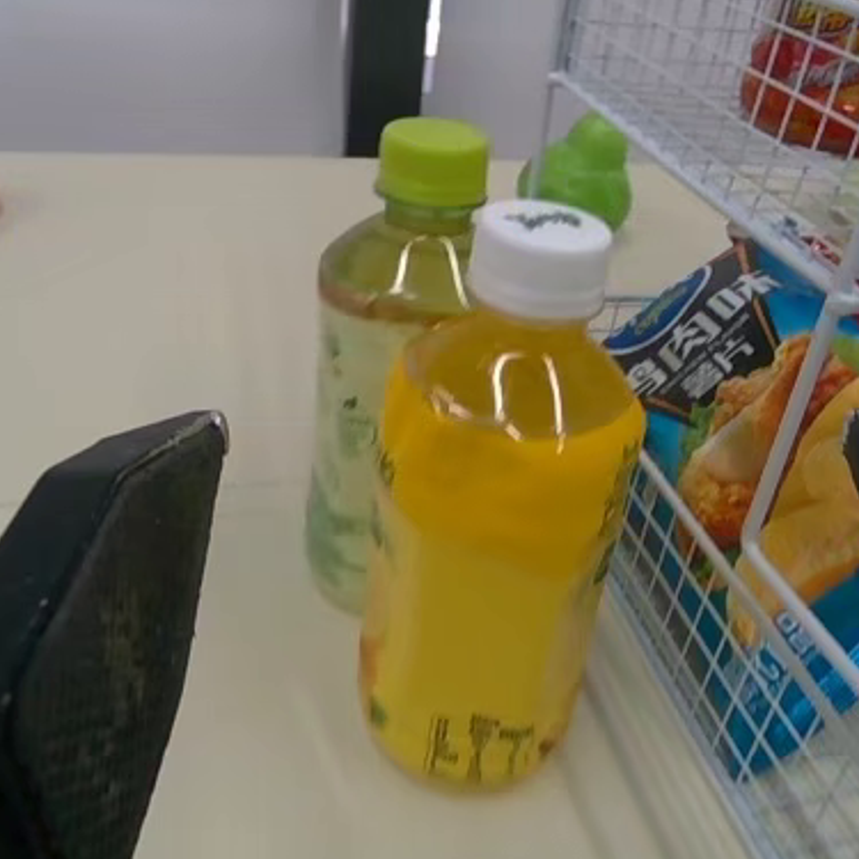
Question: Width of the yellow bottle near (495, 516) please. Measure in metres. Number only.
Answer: 0.060

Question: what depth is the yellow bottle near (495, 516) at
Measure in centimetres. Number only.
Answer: 20.6

